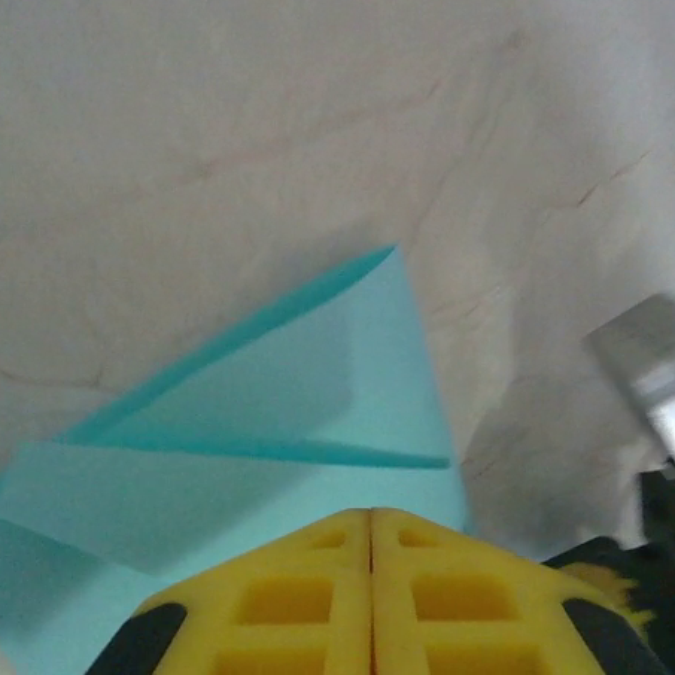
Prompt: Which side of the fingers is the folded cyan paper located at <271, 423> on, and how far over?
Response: left 1.9 cm

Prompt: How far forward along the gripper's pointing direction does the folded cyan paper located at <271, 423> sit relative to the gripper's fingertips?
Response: 2.8 cm

